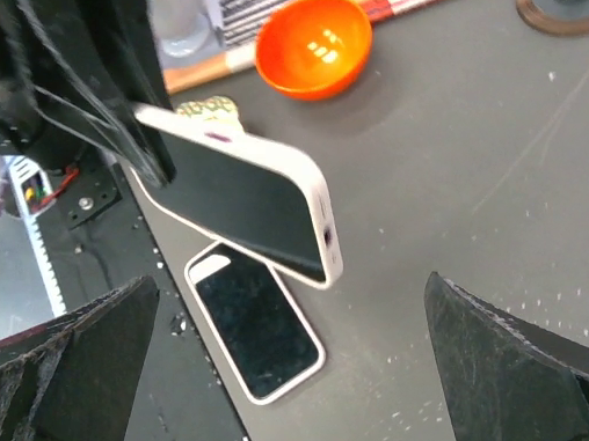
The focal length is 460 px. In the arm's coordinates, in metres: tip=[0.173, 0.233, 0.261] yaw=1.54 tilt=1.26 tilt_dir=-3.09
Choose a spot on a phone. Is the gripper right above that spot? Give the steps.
Phone: at (273, 348)
Spot straight below the gripper: (370, 357)
Error right in the image ≈ -0.081 m
Error up in the image ≈ 0.009 m
Image right, in the arm's axes = (cos(yaw), sin(yaw)) = (cos(1.54), sin(1.54)) = (0.031, 1.000)
Image up, in the arm's axes = (-sin(yaw), cos(yaw)) = (-1.000, 0.031)
Move = error right * image right + error up * image up = -0.081 * (0.031, 1.000) + 0.009 * (-1.000, 0.031) = (-0.012, -0.081) m
New position = tip + move = (0.173, 0.233) + (-0.012, -0.081) = (0.161, 0.152) m
Distance to move = sqrt((-0.012)^2 + (-0.081)^2) = 0.082 m
Lined up (within 0.02 m)? 0.082 >= 0.02, so no
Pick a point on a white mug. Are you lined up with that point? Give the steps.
White mug: at (180, 23)
Spot straight below the gripper: (370, 357)
Error right in the image ≈ -0.184 m
Error up in the image ≈ 0.355 m
Image right, in the arm's axes = (cos(yaw), sin(yaw)) = (cos(1.54), sin(1.54)) = (0.031, 1.000)
Image up, in the arm's axes = (-sin(yaw), cos(yaw)) = (-1.000, 0.031)
Move = error right * image right + error up * image up = -0.184 * (0.031, 1.000) + 0.355 * (-1.000, 0.031) = (-0.361, -0.173) m
New position = tip + move = (0.173, 0.233) + (-0.361, -0.173) = (-0.188, 0.060) m
Distance to move = sqrt((-0.361)^2 + (-0.173)^2) = 0.400 m
Lined up (within 0.02 m)? 0.400 >= 0.02, so no
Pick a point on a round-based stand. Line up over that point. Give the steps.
Round-based stand: at (559, 7)
Spot straight below the gripper: (370, 357)
Error right in the image ≈ 0.197 m
Error up in the image ≈ 0.309 m
Image right, in the arm's axes = (cos(yaw), sin(yaw)) = (cos(1.54), sin(1.54)) = (0.031, 1.000)
Image up, in the arm's axes = (-sin(yaw), cos(yaw)) = (-1.000, 0.031)
Move = error right * image right + error up * image up = 0.197 * (0.031, 1.000) + 0.309 * (-1.000, 0.031) = (-0.303, 0.207) m
New position = tip + move = (0.173, 0.233) + (-0.303, 0.207) = (-0.130, 0.440) m
Distance to move = sqrt((-0.303)^2 + 0.207^2) = 0.367 m
Already lined up (within 0.02 m)? 0.367 >= 0.02, so no
